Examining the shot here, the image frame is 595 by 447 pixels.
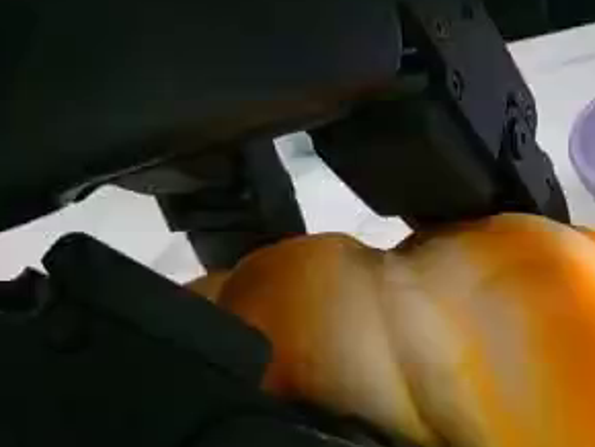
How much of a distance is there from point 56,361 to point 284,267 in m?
0.050

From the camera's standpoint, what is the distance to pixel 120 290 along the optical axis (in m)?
0.091

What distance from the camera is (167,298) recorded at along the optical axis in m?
0.094

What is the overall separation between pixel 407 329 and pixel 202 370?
4.3 centimetres

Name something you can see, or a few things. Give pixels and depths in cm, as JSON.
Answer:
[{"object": "bread", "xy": [468, 349], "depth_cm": 12.4}]

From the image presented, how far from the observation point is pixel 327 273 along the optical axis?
129 millimetres

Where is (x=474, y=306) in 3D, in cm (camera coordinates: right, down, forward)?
(2.8, 1.3, 12.7)

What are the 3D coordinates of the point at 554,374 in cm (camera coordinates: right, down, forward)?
(4.3, 2.5, 12.9)

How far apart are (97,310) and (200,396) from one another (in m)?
0.015

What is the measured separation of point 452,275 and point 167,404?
5.7 centimetres

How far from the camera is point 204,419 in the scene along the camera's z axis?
0.093 m

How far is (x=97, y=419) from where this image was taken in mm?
88

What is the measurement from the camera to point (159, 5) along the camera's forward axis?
0.074m

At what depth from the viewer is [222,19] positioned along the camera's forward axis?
0.259ft

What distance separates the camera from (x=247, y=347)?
0.100 m
